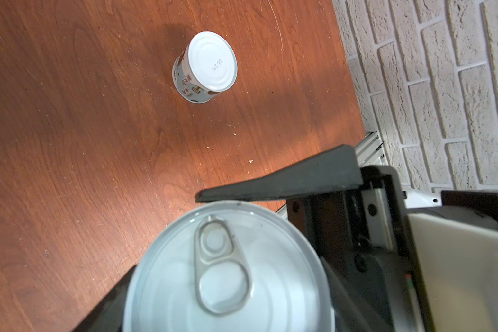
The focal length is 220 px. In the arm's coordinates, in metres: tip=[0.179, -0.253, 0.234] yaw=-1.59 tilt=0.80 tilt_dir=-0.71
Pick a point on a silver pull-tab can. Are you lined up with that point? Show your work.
Silver pull-tab can: pixel (228, 276)
Where the gripper would land if it went straight down: (228, 275)
Offset right in the image ≈ -0.008 m
Offset up in the image ≈ 0.006 m
Image right, in the arm's axes = (cos(yaw), sin(yaw)) = (cos(-1.59), sin(-1.59)) = (-0.019, -1.000)
Image up, in the arm's axes = (-sin(yaw), cos(yaw)) = (1.000, -0.019)
Move = offset right × image right + offset up × image up = -0.008 × (-0.019, -1.000) + 0.006 × (1.000, -0.019) = (0.006, 0.008) m
New position = tip + move = (0.179, -0.253) + (0.006, 0.008) = (0.185, -0.245) m
Distance to move = √(0.006² + 0.008²) = 0.010 m
Lined up (within 0.02 m)? 0.010 < 0.02, so yes
